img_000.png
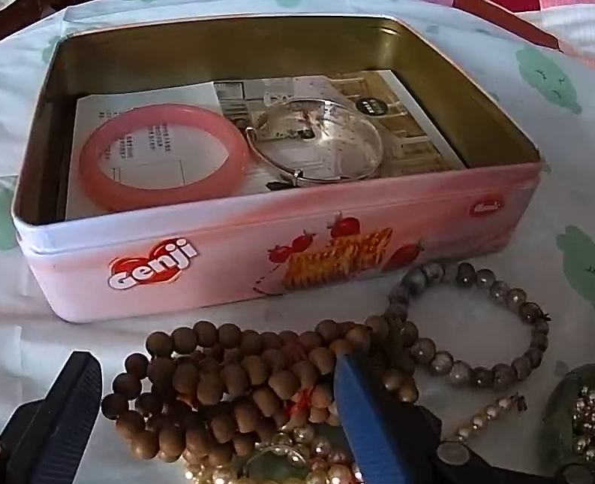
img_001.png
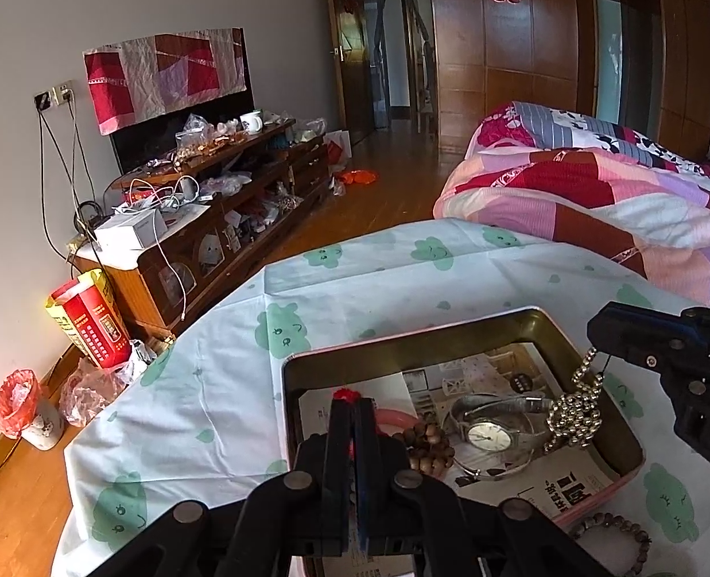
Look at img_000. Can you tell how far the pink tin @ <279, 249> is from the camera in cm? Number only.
14.8
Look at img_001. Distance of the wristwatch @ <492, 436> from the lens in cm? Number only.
19.1
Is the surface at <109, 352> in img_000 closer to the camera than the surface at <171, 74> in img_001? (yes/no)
yes
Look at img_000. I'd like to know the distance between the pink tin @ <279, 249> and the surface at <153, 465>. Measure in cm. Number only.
7.7
